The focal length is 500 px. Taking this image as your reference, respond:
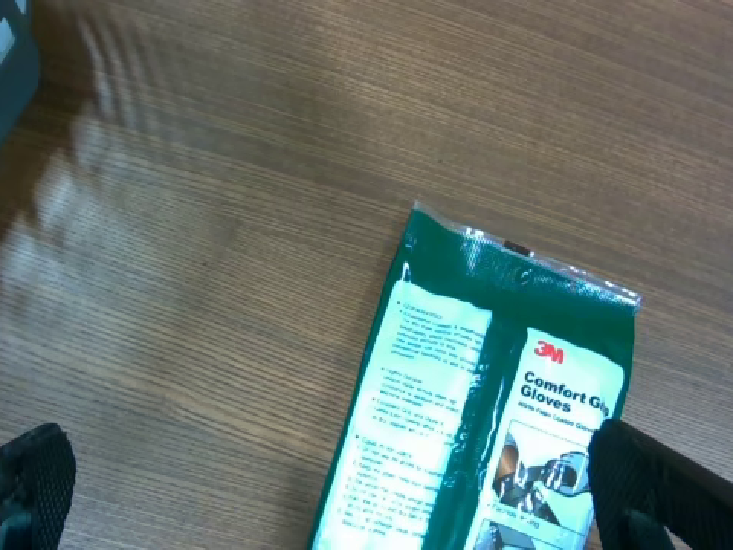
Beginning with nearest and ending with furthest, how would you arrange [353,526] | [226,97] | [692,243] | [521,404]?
[353,526] < [521,404] < [226,97] < [692,243]

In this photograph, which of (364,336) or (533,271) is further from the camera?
(533,271)

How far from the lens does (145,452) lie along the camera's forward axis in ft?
0.73

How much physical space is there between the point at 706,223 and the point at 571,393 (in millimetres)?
148

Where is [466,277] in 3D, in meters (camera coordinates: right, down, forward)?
(0.051, 0.001, 0.262)

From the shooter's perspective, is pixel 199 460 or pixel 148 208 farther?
pixel 148 208

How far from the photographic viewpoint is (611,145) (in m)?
0.31

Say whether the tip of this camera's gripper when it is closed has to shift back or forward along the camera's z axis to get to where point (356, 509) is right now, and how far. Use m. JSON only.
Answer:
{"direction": "forward", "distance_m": 0.123}

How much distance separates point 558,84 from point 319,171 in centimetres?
16.2

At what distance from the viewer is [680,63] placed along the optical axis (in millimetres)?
335

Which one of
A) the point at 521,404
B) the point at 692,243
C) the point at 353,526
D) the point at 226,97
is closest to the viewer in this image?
the point at 353,526

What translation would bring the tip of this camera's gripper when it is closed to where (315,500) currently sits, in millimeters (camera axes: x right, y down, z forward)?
(-17, 72, 137)

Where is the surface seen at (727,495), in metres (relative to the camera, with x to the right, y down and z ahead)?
(0.046, 0.028, 0.066)

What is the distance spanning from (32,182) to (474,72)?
253 millimetres

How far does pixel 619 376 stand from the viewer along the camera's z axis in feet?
0.86

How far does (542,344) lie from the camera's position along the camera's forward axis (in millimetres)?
253

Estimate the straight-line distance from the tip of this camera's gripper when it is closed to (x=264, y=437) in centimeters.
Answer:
15.1

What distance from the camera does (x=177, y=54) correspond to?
269mm

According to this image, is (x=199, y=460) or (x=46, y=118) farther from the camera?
(x=46, y=118)

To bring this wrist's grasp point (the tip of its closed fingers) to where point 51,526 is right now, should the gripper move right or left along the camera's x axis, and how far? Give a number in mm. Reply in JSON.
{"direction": "left", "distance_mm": 47}

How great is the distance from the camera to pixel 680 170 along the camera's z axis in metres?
0.32

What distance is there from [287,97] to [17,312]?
0.18 metres

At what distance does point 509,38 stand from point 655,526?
0.30 meters

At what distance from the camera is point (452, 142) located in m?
0.29

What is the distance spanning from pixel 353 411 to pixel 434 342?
52 mm

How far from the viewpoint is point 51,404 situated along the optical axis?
0.22 m

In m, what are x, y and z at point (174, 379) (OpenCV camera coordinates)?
(-0.092, 0.050, 0.231)
